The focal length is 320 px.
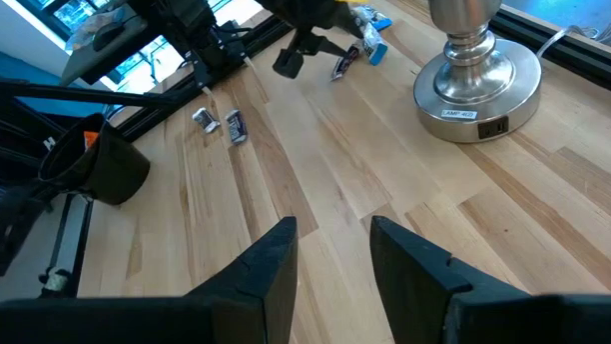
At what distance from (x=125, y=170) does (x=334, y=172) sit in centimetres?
40.1

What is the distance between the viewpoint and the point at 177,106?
2.315 ft

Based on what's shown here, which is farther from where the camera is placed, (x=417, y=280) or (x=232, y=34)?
(x=232, y=34)

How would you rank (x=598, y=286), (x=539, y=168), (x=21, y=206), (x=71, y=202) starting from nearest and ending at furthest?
(x=598, y=286), (x=539, y=168), (x=71, y=202), (x=21, y=206)

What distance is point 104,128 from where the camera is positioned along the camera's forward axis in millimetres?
558

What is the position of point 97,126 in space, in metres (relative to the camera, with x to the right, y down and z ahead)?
(-0.385, -0.084, 0.596)

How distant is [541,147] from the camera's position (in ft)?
1.025

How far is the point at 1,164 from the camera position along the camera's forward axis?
240.2 cm

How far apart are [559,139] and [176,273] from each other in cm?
47.4

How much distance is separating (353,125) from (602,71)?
261mm

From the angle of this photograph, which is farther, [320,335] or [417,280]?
[320,335]

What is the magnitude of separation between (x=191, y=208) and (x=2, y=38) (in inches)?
133.09

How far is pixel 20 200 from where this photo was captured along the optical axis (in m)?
0.757

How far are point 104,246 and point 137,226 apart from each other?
74 millimetres

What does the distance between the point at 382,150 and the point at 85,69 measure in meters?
1.088

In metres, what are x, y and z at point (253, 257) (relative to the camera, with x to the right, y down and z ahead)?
(-0.012, 0.020, 0.074)

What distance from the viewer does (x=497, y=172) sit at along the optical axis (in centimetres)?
31.9

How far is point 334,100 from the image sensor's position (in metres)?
0.490

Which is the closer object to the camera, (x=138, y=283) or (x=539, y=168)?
(x=539, y=168)

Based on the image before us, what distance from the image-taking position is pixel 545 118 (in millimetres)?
326

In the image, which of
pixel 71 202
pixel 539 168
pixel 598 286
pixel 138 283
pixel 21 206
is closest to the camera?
pixel 598 286

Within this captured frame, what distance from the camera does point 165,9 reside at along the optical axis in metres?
0.576

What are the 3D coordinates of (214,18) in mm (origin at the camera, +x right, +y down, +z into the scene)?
(-177, -297, 627)
